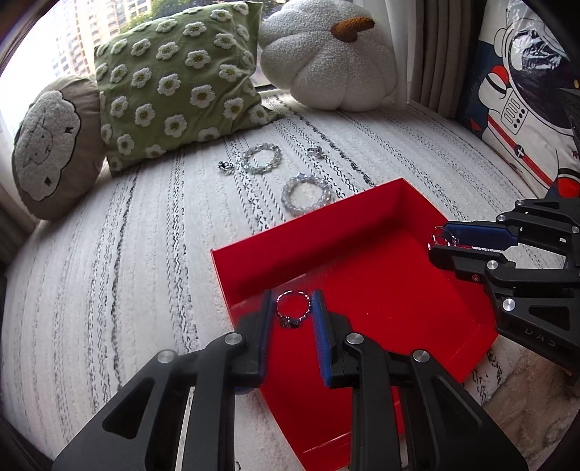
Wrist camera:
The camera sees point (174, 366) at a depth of 6.2 centimetres.
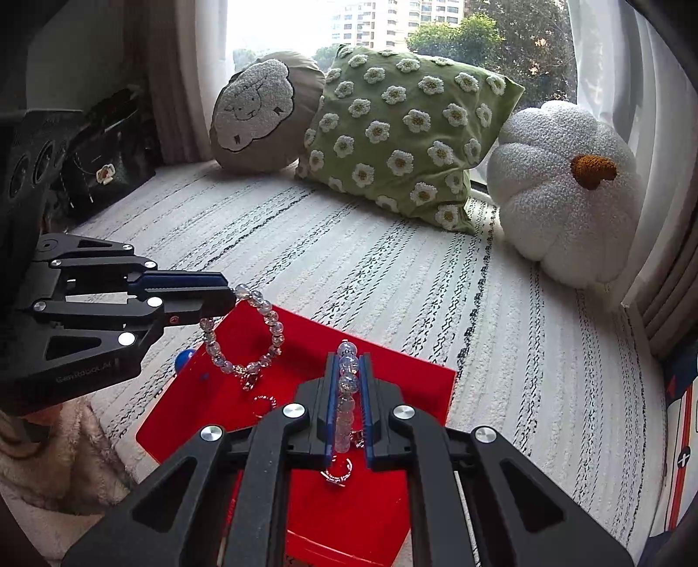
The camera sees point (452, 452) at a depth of 6.2 centimetres.
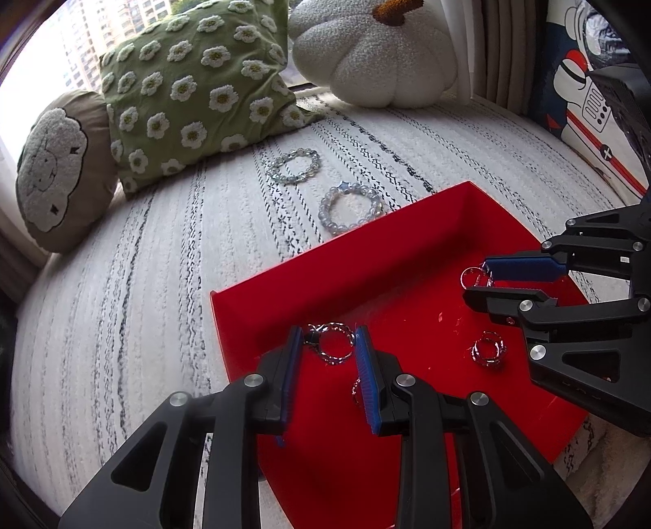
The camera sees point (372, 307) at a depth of 17.6 centimetres.
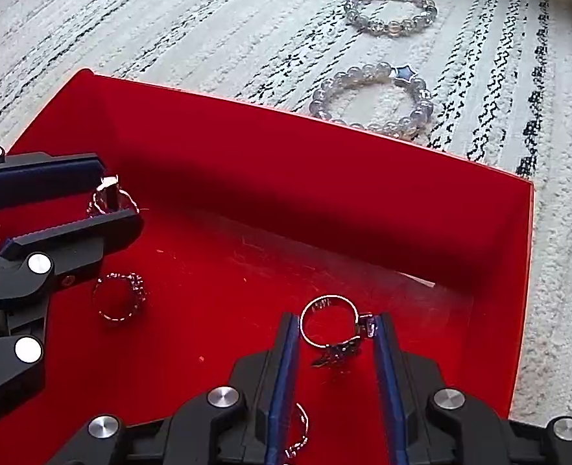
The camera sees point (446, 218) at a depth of 14.9 centimetres.
